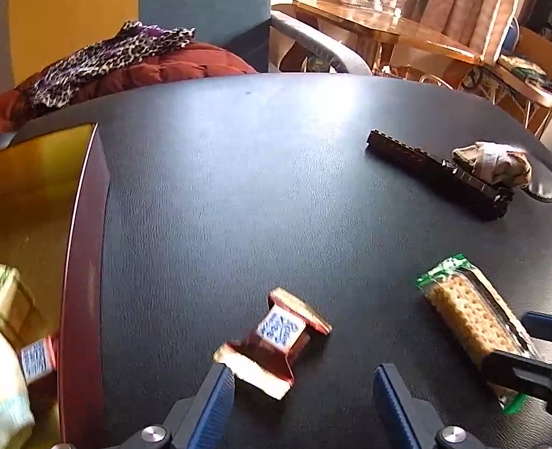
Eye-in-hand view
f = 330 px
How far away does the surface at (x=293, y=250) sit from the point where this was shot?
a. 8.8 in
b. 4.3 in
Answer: a.
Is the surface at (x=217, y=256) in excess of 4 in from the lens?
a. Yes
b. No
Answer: a.
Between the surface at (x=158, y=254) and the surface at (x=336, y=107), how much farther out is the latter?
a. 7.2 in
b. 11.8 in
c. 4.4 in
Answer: a.
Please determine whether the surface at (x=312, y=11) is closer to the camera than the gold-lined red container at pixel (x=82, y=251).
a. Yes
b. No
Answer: b.
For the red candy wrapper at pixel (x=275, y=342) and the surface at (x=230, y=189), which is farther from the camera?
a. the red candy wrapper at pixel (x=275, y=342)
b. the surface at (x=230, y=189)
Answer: b.
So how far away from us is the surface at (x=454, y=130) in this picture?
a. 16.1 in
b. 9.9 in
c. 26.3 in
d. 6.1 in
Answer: a.
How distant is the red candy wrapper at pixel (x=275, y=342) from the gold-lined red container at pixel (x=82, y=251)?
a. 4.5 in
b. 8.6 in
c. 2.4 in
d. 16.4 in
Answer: a.
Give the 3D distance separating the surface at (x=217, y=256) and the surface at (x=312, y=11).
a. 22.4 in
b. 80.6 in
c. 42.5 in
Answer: c.
